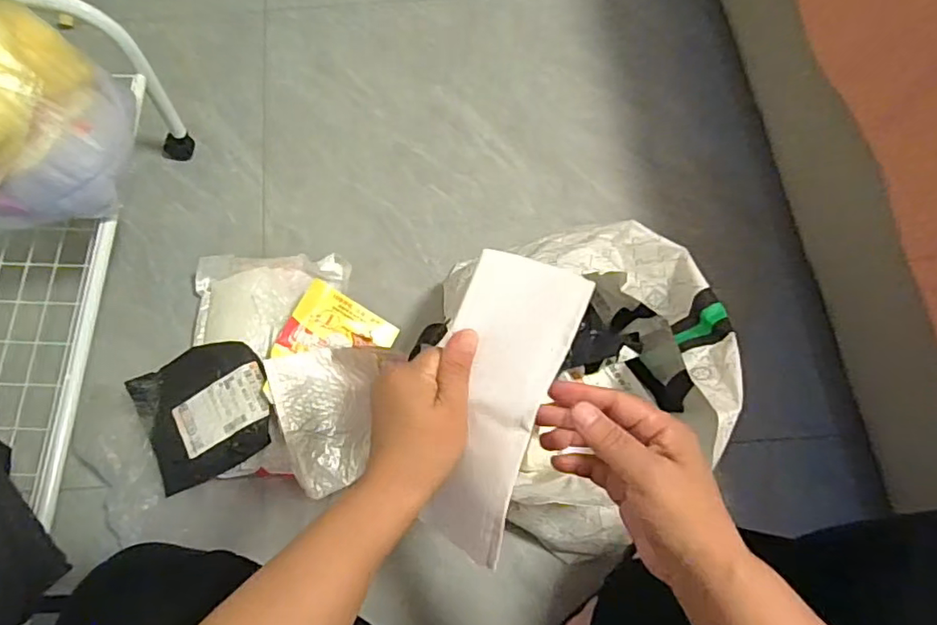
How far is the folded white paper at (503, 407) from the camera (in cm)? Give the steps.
Endpoints: (537, 261), (439, 533)
Physical size ≈ 19.0 cm
Size in pixels = √((537 - 439)² + (533 - 261)²) = 289 px
Focal length ≈ 570 px
Depth = focal length × physical size / size in pixels = 570 × 19.0 / 289 = 37.5 cm
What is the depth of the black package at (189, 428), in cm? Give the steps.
Endpoints: (137, 414), (263, 367)
Physical size ≈ 17.2 cm
Size in pixels = √((263 - 137)² + (414 - 367)²) = 134 px
Depth = focal length × physical size / size in pixels = 570 × 17.2 / 134 = 73.2 cm
